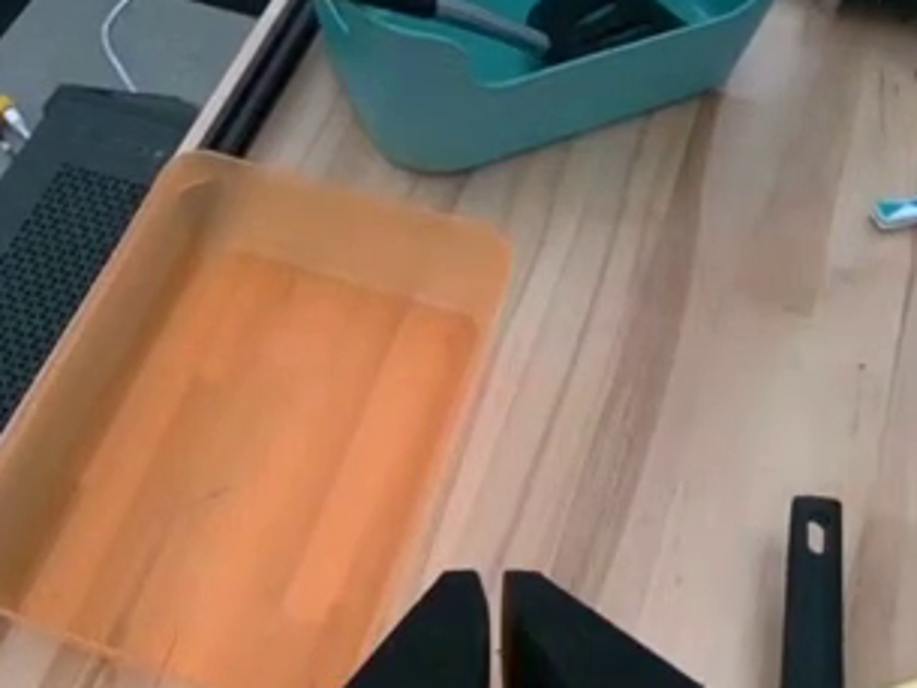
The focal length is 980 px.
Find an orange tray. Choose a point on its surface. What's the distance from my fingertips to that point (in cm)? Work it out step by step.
Where the fingertips would meet: at (494, 623), depth: about 11.0 cm
Orange tray: at (199, 500), depth: about 48.7 cm
Forward = object depth - fingertip depth = 48.7 - 11.0 = 37.7 cm
Right of the fingertips: about -11.2 cm
Down from the fingertips: about 0.4 cm
Distance = sqrt(forward^2 + right^2 + down^2) = sqrt(37.7^2 + (-11.2)^2 + 0.4^2) = 39.3 cm
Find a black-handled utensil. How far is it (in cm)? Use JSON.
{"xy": [593, 13], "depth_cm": 62.7}
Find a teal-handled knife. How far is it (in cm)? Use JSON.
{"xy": [900, 214], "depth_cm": 55.3}
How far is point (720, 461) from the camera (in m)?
0.494
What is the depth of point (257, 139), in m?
0.594
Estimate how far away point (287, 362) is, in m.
0.523
